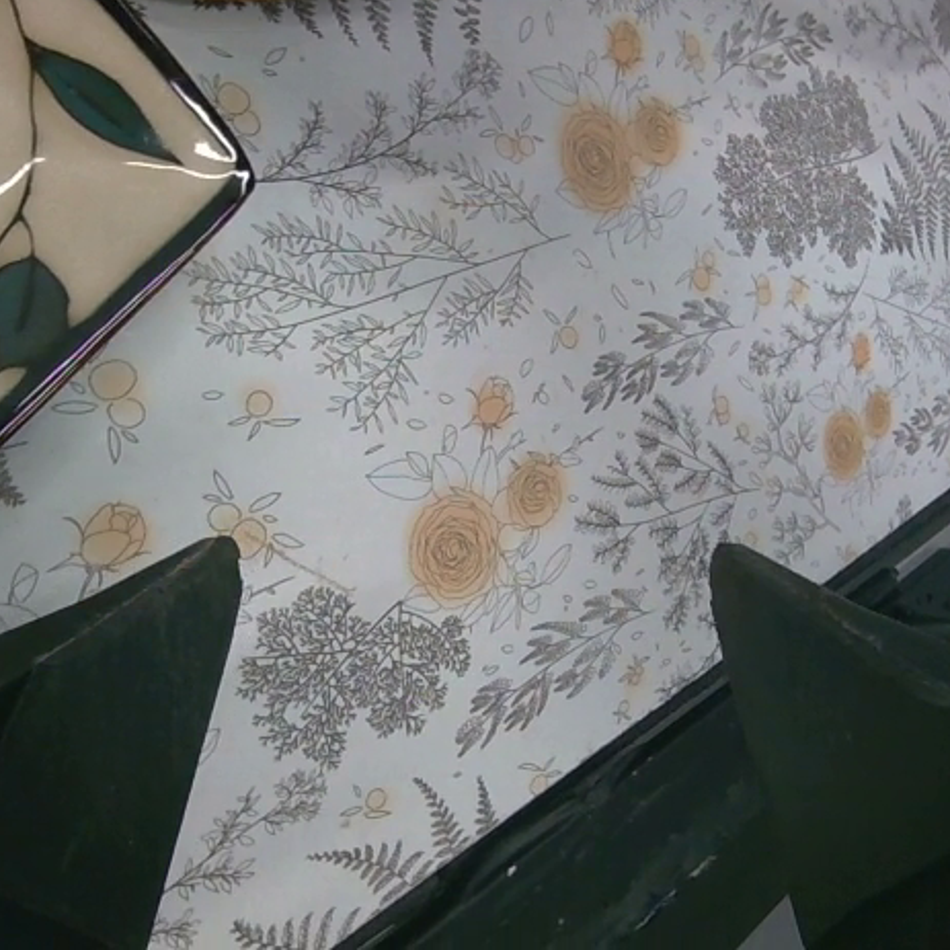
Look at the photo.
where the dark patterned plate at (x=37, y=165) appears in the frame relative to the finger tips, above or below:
above
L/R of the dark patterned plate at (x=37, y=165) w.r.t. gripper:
left
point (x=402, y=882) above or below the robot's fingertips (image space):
below
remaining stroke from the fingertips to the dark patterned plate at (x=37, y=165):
9.2 cm
